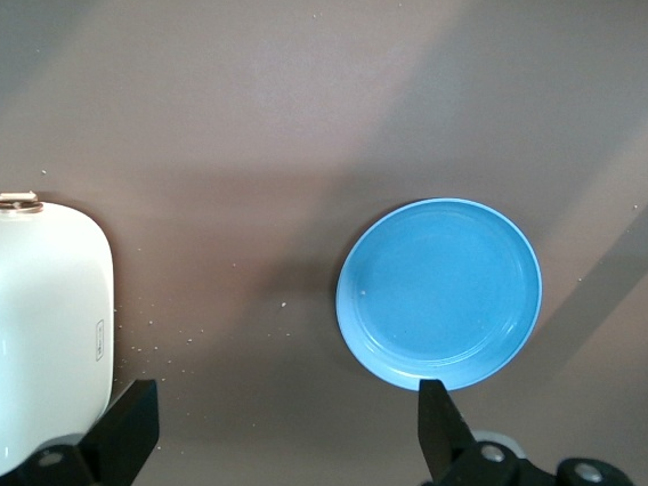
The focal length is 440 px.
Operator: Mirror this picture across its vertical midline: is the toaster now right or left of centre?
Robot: Right
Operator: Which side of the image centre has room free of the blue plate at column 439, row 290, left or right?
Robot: Left
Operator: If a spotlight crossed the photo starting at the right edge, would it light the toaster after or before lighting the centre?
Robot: After
